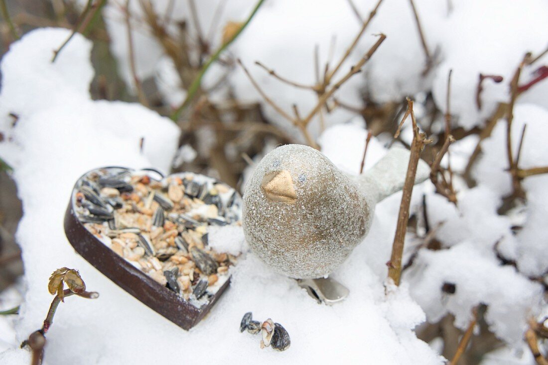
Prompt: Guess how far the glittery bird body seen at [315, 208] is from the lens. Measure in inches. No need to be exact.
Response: ~8 inches

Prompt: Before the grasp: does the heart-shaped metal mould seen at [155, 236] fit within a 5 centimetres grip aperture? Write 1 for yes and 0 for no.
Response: 0

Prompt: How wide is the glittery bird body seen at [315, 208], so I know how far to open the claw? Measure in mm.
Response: ~46 millimetres

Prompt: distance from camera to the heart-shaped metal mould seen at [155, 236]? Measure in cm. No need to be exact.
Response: ~25 centimetres

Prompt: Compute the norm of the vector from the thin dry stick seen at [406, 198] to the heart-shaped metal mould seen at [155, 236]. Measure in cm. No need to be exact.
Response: ~10 centimetres

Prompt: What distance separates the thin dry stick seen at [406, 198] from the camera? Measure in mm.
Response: ~224 millimetres

